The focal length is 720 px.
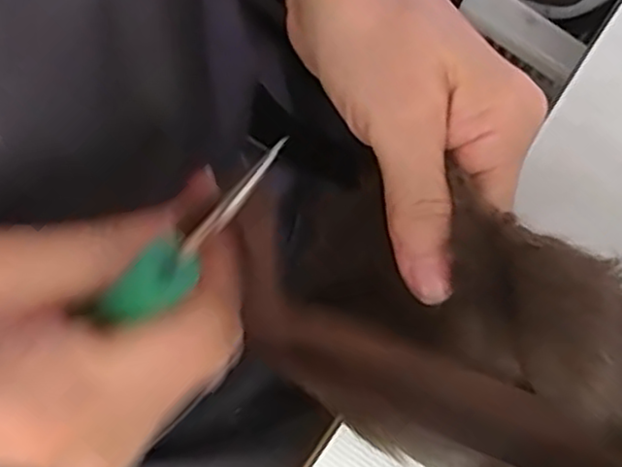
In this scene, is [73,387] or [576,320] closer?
[73,387]

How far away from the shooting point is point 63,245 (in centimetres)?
17.2

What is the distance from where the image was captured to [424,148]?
0.199m

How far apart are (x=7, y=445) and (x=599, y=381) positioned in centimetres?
14.6

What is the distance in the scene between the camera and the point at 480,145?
204mm

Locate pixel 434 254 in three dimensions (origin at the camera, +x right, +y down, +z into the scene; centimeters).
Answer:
(3.6, 0.7, 20.8)

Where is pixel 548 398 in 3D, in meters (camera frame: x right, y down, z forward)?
(0.065, 0.045, 0.194)

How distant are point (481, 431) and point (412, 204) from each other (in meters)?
0.067

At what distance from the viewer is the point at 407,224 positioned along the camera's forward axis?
0.208 m

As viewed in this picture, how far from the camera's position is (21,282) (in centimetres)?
16.8

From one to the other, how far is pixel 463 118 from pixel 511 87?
16 millimetres

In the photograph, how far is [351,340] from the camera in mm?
196

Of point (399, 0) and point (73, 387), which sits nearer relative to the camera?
point (73, 387)

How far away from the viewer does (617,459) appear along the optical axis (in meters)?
0.192

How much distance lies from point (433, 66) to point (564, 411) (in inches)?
3.92

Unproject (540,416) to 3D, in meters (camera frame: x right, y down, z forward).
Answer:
(0.064, 0.050, 0.195)

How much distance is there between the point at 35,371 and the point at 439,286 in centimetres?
11.2

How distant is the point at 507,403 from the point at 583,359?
24 millimetres

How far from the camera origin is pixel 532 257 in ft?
0.628

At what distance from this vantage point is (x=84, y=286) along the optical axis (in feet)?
0.555
